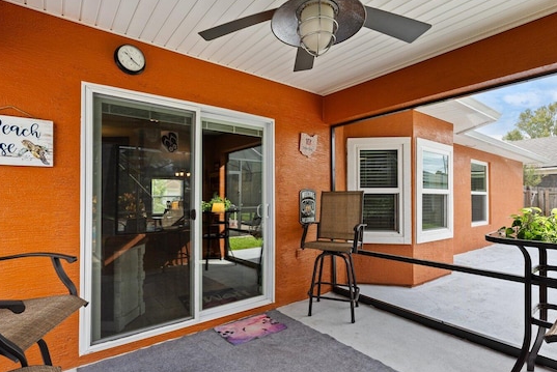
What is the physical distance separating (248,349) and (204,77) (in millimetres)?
2546

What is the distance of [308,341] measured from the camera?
104 inches

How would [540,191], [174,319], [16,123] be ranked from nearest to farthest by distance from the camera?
[16,123] < [174,319] < [540,191]

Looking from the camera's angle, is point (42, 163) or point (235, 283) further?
point (235, 283)

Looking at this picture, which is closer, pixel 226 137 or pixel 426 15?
pixel 426 15

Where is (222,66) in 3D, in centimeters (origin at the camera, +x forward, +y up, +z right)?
(306, 123, -58)

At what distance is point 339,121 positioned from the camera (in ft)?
12.6

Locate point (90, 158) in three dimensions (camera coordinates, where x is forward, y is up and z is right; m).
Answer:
(2.28, 0.22, -1.47)

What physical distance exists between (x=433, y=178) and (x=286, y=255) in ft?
9.37

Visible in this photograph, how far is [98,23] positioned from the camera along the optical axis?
228cm

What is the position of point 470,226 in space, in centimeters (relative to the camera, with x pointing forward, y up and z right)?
(641, -87, 407)

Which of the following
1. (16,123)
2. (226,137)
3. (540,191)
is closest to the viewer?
(16,123)

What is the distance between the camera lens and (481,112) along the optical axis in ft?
14.9

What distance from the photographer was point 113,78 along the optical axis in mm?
2411

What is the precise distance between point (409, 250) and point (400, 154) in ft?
4.63

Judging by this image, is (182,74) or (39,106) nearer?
(39,106)

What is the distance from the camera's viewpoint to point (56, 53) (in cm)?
217

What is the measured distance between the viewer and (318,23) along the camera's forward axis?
4.86 ft

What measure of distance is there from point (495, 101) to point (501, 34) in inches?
93.7

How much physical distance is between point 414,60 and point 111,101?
2770 mm

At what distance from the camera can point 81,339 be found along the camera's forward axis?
219 cm

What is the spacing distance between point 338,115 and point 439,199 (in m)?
2.51

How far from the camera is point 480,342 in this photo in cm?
259
